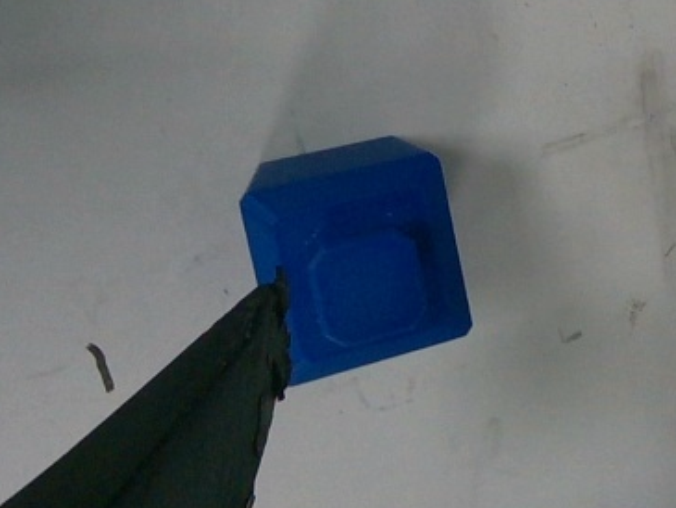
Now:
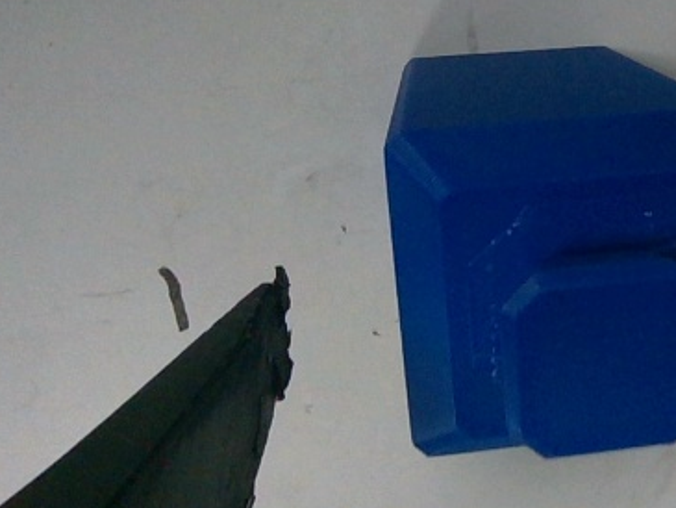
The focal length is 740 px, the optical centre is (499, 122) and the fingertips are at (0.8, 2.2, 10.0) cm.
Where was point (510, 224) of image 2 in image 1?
[314, 231]
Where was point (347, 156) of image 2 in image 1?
[222, 239]
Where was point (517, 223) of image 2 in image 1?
[318, 230]
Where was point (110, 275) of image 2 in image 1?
[48, 358]
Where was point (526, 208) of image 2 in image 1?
[322, 221]
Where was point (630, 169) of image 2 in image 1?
[375, 191]
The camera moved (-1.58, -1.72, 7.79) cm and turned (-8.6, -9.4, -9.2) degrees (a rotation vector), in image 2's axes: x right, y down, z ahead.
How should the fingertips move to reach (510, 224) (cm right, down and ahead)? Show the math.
Same point in image 1: (314, 231)
Lens distortion: small
Corrected for the turn = (314, 231) rotated by (8.6, 9.4, 9.2) degrees = (434, 98)
Shift in y = 98 - 224 = -126 px
Pixels from centre = 98 - 122 = -24 px
Depth = (focal length · move down - pixels from centre · move ahead) / shift = (740 · (-1.72) - (-24) · 7.79) / (-126) = (-1272.8 - (-186.96)) / (-126) = -1085.84 / (-126) = 8.6 cm
Right of the camera = (x - centre x) · depth / focal length = (510 - 499) · 8.6 / 740 = 0.1 cm
Down from the camera = (y - centre y) · depth / focal length = (224 - 122) · 8.6 / 740 = 1.2 cm
From the fingertips = (right, down, depth) - fingertips = (0.1, 1.2, 8.6) - (0.8, 2.2, 10.0) = (-0.7, -1.0, -1.4) cm
Between the fingers? maybe
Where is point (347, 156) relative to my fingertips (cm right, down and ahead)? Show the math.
Same point in image 1: (222, 239)
Lens distortion: small
Corrected for the turn = (222, 239) rotated by (8.6, 9.4, 9.2) degrees = (349, 91)
Shift in y = 91 - 156 = -65 px
Pixels from centre = 91 - 122 = -31 px
Depth = (focal length · move down - pixels from centre · move ahead) / shift = (740 · (-1.72) - (-31) · 7.79) / (-65) = (-1272.8 - (-241.49)) / (-65) = -1031.31 / (-65) = 15.9 cm
Right of the camera = (x - centre x) · depth / focal length = (347 - 499) · 15.9 / 740 = -3.3 cm
Down from the camera = (y - centre y) · depth / focal length = (156 - 122) · 15.9 / 740 = 0.7 cm
From the fingertips = (right, down, depth) - fingertips = (-3.3, 0.7, 15.9) - (0.8, 2.2, 10.0) = (-4.1, -1.5, 5.9) cm
Between the fingers? no
